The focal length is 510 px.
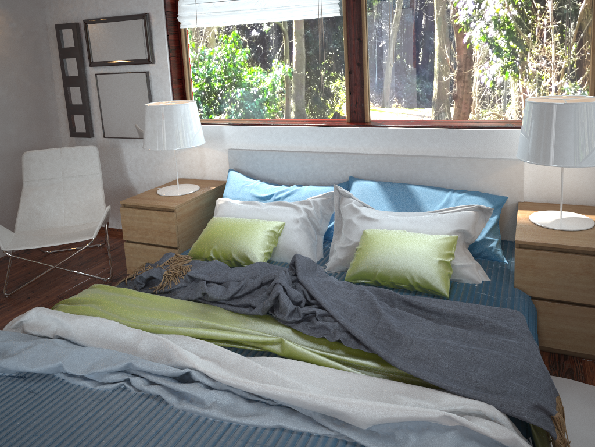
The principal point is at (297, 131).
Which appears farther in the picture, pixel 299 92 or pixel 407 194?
pixel 299 92

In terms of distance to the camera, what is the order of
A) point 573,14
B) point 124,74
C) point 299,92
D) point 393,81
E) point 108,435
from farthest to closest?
1. point 124,74
2. point 299,92
3. point 393,81
4. point 573,14
5. point 108,435

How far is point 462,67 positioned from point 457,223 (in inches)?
38.2

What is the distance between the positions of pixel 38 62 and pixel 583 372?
4068 mm

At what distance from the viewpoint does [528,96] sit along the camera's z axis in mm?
2822

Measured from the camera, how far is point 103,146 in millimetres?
4037

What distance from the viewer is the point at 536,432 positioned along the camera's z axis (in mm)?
1405

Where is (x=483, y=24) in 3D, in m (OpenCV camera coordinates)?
(1.05, -0.60, 2.86)

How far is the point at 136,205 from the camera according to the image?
3.14m

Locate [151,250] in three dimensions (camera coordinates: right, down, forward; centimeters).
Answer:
(-91, 74, 314)

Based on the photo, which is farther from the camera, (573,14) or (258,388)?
(573,14)

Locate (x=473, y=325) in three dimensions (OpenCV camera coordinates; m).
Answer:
(0.61, 0.67, 1.75)

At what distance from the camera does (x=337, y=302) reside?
191cm

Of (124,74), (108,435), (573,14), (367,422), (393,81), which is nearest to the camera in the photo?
(367,422)

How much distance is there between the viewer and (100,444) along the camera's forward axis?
4.77 ft

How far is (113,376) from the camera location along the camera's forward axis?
1.70 m

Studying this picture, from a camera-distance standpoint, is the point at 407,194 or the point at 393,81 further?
the point at 393,81

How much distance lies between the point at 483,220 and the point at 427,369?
1174 millimetres

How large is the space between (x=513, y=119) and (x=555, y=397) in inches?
66.8

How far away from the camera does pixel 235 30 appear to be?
3530mm

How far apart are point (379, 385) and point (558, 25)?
2.10 metres

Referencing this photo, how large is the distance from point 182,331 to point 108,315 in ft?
1.12

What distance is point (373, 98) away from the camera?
126 inches
